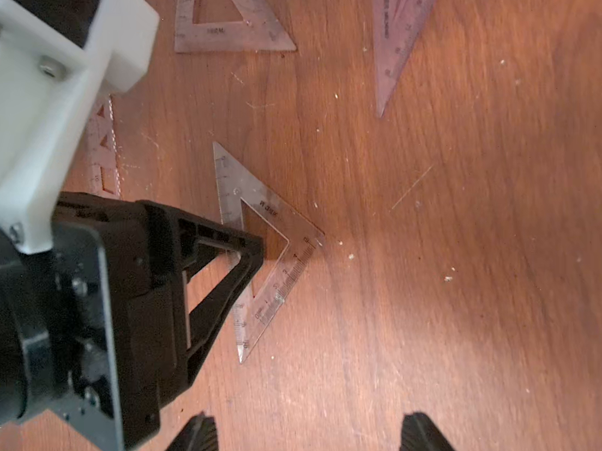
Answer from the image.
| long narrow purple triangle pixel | column 405, row 9 |
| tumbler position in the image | tumbler not visible |
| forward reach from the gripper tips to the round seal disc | round seal disc not visible |
